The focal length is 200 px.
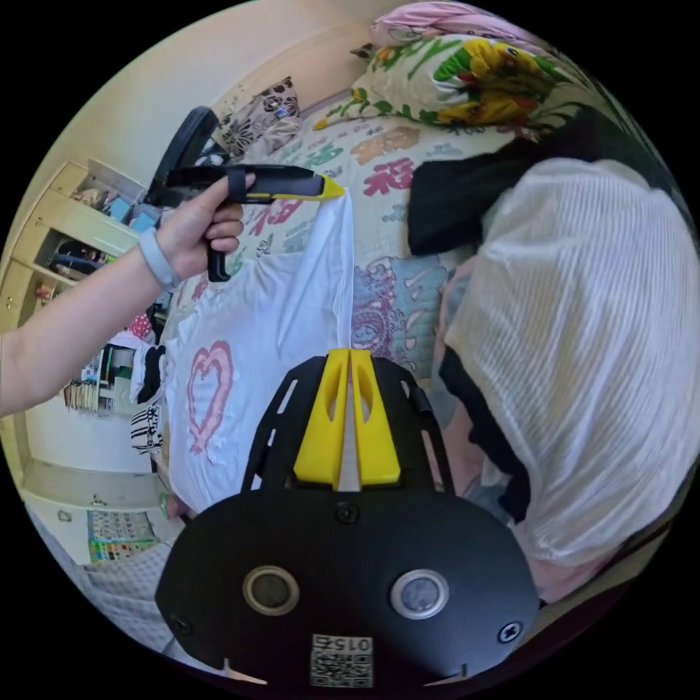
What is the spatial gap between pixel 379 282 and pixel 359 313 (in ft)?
0.165

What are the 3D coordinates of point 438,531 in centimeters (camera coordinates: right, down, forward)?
(2.2, 4.5, 3.9)

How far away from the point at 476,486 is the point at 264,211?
729 millimetres

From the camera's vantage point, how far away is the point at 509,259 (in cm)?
6.7

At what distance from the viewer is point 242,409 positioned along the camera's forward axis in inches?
12.80

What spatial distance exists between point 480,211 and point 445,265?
0.082 meters

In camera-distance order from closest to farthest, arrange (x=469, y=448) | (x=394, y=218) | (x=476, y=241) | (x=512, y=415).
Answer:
(x=512, y=415) → (x=469, y=448) → (x=476, y=241) → (x=394, y=218)

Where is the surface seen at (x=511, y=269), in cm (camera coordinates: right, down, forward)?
(6.7, -3.6, 6.6)

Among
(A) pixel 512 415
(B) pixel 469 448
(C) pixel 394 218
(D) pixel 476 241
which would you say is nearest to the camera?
(A) pixel 512 415

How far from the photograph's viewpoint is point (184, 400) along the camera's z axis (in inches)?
18.11

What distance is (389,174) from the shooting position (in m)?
0.307

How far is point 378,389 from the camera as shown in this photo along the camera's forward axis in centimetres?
9.2

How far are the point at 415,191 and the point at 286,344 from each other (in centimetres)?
30.6

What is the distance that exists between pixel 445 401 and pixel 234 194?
28.6 centimetres

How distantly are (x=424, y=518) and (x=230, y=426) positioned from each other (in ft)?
1.284

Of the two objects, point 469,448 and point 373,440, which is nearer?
point 373,440

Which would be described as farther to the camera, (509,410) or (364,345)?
(364,345)

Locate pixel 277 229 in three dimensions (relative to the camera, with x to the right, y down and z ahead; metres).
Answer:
(-0.176, -0.300, 0.413)

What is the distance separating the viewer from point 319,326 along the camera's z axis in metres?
0.279

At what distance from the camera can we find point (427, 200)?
21.4 centimetres

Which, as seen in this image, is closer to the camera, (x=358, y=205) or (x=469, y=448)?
(x=469, y=448)

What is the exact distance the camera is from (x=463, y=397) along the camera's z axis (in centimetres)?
9.4

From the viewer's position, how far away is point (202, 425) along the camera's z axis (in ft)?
1.272
